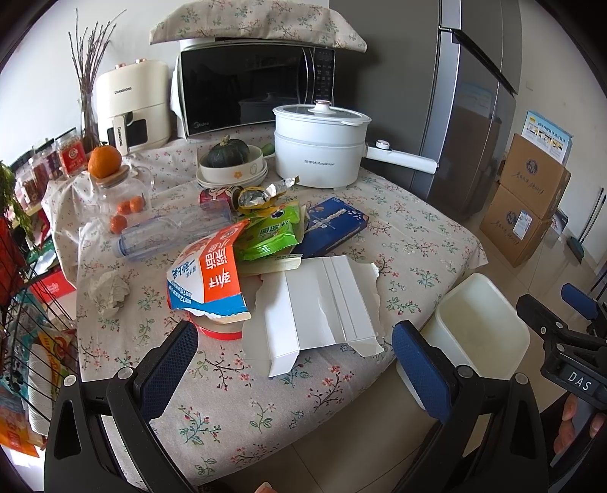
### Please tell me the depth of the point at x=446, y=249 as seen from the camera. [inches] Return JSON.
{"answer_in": 15.7}

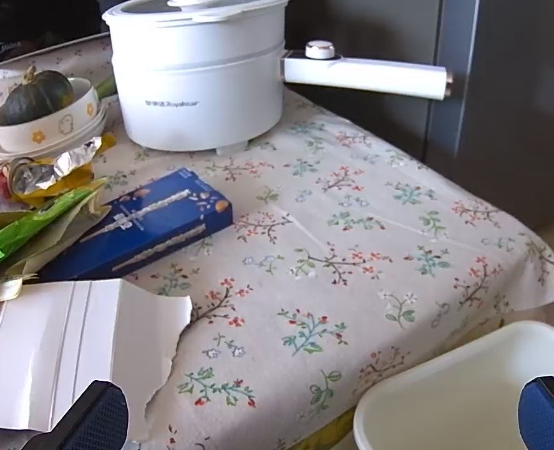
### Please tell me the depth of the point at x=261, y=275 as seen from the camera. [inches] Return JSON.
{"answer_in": 14.5}

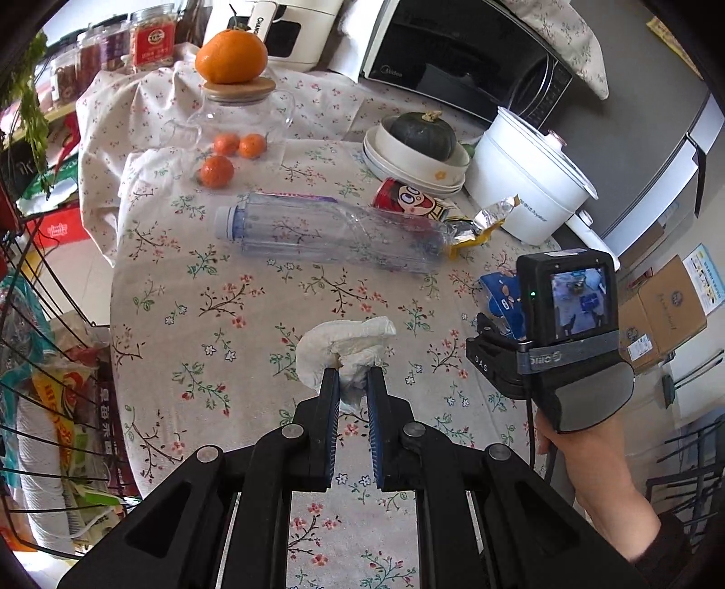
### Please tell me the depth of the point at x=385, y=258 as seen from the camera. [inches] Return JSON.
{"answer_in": 11.2}

